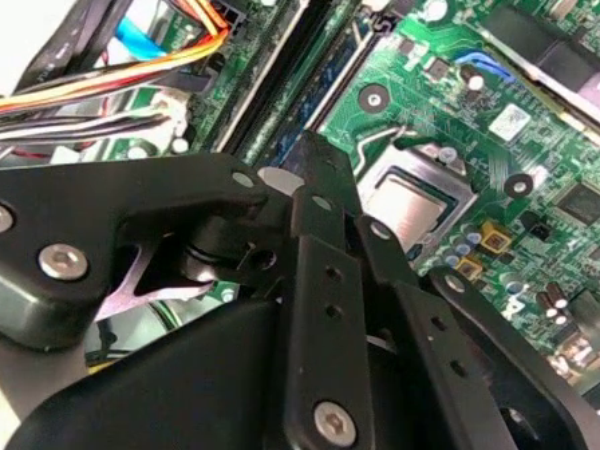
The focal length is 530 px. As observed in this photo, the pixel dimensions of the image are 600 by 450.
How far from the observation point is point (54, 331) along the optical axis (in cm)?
7.1

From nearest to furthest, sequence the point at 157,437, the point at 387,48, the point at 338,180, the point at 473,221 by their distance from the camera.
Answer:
the point at 157,437
the point at 338,180
the point at 387,48
the point at 473,221

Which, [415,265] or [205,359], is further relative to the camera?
[415,265]

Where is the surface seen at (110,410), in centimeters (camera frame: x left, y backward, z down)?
(2.2, -6.1, 2.1)

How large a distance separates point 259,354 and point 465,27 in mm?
156

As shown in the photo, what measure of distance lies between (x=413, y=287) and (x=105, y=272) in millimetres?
61

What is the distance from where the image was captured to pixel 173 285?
10.9 cm

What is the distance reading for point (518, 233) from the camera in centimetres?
24.2

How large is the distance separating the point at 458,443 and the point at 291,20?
142 mm

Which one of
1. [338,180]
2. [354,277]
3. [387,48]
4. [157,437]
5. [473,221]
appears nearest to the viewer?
[157,437]

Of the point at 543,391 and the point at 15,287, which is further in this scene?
the point at 543,391

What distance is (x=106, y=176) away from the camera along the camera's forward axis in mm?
96

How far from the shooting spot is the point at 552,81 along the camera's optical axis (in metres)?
0.132

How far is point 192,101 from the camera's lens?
202mm

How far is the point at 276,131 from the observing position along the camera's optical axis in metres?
0.209

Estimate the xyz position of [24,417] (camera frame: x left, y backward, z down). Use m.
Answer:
(0.034, -0.064, 0.024)

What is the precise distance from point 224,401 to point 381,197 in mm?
163

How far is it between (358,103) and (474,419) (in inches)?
5.78

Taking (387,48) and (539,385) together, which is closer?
(539,385)

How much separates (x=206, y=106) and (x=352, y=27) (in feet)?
0.207

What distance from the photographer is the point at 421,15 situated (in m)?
0.187

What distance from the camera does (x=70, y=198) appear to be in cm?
8.6

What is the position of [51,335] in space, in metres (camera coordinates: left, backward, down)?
(0.034, -0.072, 0.015)
